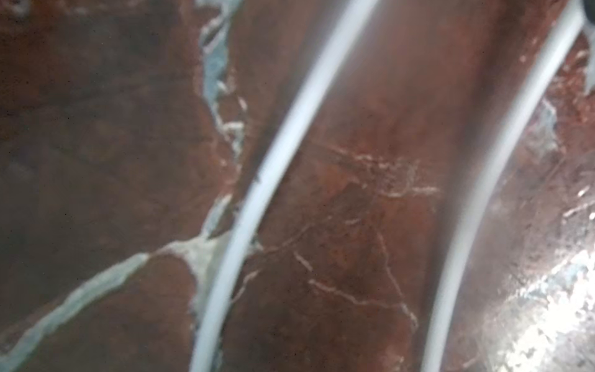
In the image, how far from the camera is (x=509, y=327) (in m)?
0.082

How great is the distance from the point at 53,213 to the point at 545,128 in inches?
3.97

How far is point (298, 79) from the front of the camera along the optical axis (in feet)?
0.284

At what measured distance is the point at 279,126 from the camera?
8.8cm

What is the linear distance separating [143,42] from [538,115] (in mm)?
77

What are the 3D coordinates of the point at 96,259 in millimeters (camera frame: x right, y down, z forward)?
(-39, 15, 98)

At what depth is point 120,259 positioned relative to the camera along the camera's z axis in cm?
9.7

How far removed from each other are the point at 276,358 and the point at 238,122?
4.7 cm

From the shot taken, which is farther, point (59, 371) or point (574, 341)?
point (59, 371)

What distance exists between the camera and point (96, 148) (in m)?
0.096

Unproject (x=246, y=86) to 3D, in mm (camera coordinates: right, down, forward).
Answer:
(-9, -18, 89)

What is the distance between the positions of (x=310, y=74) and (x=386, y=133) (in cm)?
1.8

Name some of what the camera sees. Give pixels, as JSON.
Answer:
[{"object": "cable", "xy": [461, 227]}]

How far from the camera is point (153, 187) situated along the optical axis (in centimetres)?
9.4

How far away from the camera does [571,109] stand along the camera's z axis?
7.6cm

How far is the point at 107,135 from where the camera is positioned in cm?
9.5
